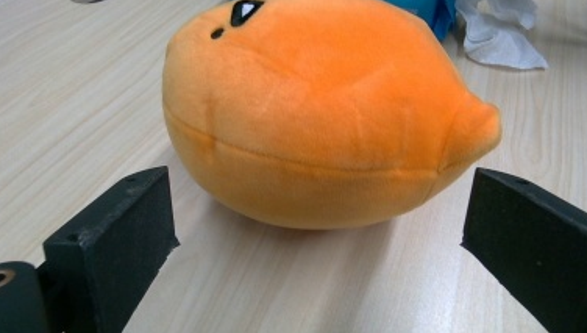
**does pixel (342, 322) sit closer to the lens than pixel (38, 10) does**
Yes

**which one is more distant pixel (337, 189) or pixel (184, 279)**
Pixel (184, 279)

**What is the true 3D distance from pixel (38, 10) to pixel (525, 102)?**
47.1 cm

**Quick one: depth of pixel (91, 252)?**
6.1 cm

**Do you think pixel (267, 36) or pixel (525, 102) is closer to the camera?**
Pixel (267, 36)

**Not the pixel distance, the real one: how far is pixel (184, 279) from pixel (337, 189)?**
10.1 cm

